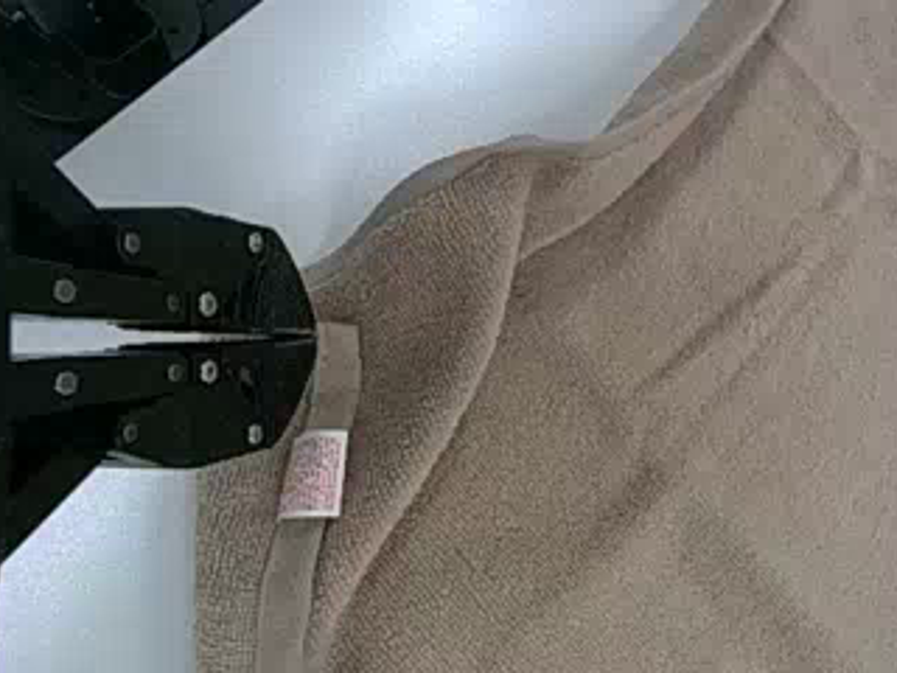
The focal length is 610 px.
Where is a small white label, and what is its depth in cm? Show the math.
Location: (312, 472)
Endpoints: (309, 517), (317, 430)
Apparent size = √((317 - 309)² + (517 - 430)²) = 87 px
Actual size ≈ 2.7 cm
Depth = focal length · actual size / apparent size = 610 · 2.7 / 87 = 18.9 cm
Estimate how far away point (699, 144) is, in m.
0.282
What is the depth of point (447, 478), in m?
0.219
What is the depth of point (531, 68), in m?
0.266
